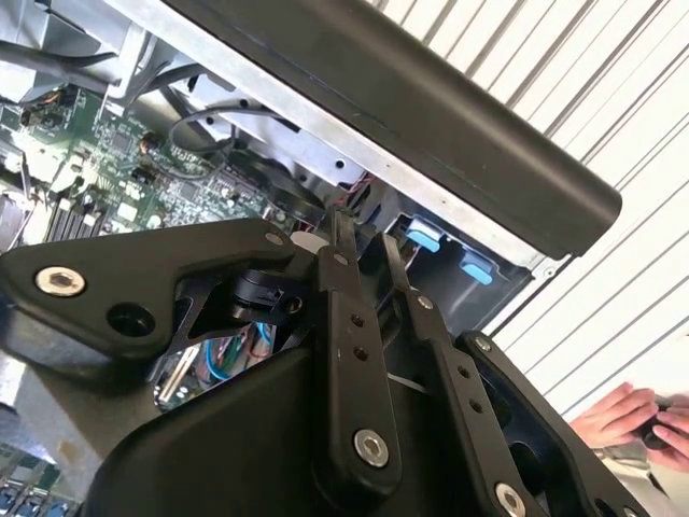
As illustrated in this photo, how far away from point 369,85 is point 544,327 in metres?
0.340

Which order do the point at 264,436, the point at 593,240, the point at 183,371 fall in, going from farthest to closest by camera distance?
the point at 183,371 → the point at 593,240 → the point at 264,436

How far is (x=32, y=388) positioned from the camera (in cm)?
6.5

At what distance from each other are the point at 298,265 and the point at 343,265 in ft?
0.042

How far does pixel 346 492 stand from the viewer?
0.061 m

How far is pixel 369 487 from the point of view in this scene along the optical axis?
0.197 ft

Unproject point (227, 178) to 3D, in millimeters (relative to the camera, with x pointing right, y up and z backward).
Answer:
(-89, 60, -328)

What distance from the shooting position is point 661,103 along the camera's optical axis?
305 mm

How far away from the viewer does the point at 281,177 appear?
32.9 cm

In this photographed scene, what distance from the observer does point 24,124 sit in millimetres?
316

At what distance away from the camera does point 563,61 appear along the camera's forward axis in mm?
295

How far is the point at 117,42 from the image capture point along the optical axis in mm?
216

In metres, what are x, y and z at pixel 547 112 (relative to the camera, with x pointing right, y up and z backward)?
(0.151, 0.106, -0.312)

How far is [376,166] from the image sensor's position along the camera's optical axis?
170 mm

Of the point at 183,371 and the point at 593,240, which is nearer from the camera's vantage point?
the point at 593,240

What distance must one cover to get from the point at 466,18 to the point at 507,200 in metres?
0.176

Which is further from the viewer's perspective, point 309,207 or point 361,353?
point 309,207

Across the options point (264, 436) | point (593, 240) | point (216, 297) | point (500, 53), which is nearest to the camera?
point (264, 436)

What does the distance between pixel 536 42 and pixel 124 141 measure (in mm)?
307

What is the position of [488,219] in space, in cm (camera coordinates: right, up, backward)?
(6.1, 1.6, -17.9)

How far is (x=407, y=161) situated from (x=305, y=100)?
4.5cm

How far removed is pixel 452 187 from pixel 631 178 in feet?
0.803

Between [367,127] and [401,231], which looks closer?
[367,127]
